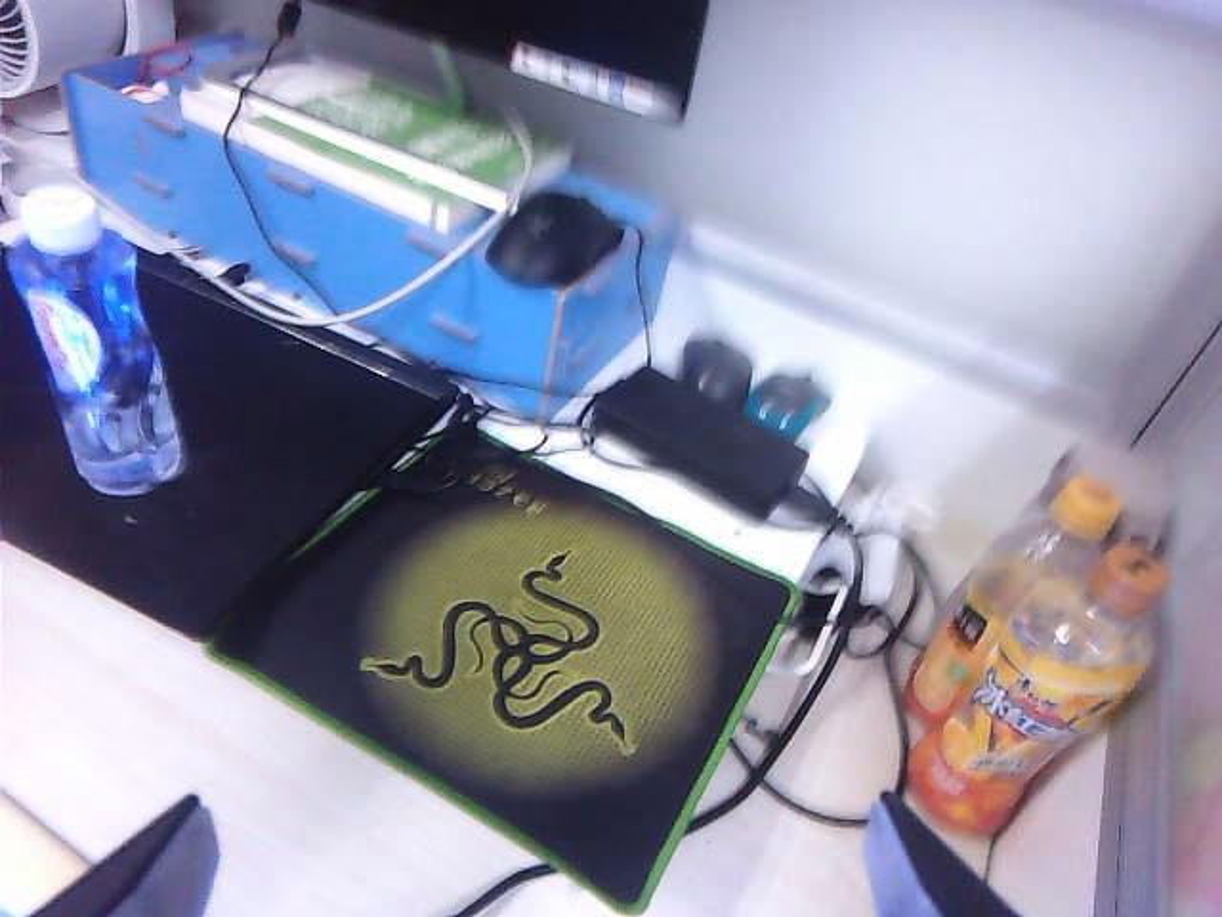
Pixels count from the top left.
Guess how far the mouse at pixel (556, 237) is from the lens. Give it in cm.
Approx. 61.8 centimetres
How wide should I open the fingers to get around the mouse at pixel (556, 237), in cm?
Approx. 6.6 centimetres
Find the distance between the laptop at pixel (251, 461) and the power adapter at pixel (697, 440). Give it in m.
Approx. 0.309 metres
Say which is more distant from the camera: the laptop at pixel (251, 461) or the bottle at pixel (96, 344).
The laptop
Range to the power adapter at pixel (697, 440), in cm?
Approx. 65.0 centimetres
